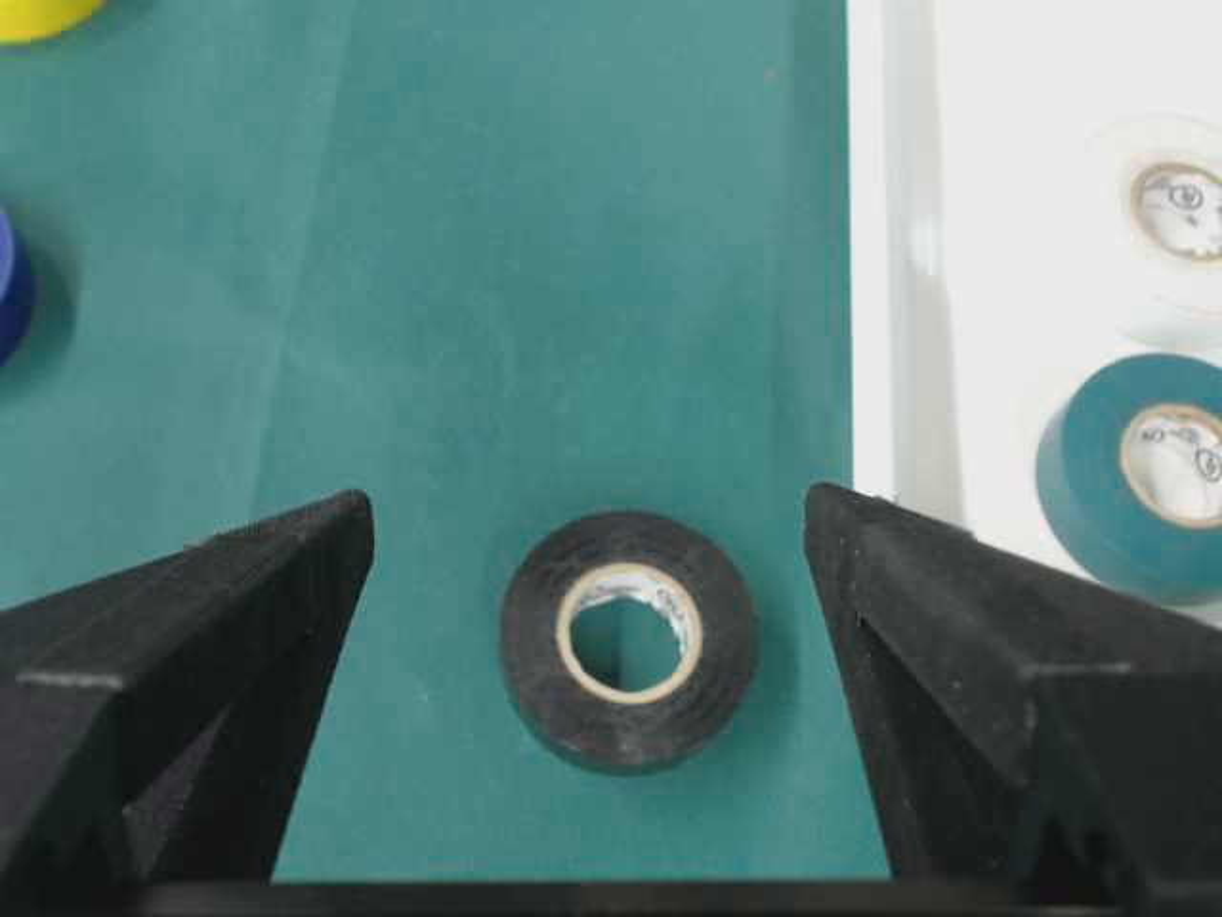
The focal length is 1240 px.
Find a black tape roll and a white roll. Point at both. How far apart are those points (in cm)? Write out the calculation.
Black tape roll: at (646, 558), depth ≈ 32.0 cm
White roll: at (1152, 167), depth ≈ 38.0 cm
Gap in the image plane ≈ 19.5 cm
Depth gap = 38.0 - 32.0 = 6.0 cm
Straight-line distance = √(gap in the image plane² + depth gap²) = √(19.5² + 6.0²) = 20.4 cm
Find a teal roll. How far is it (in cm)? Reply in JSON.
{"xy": [1131, 453], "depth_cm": 34.4}
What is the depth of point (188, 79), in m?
0.385
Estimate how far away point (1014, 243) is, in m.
0.385
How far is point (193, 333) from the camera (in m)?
0.350
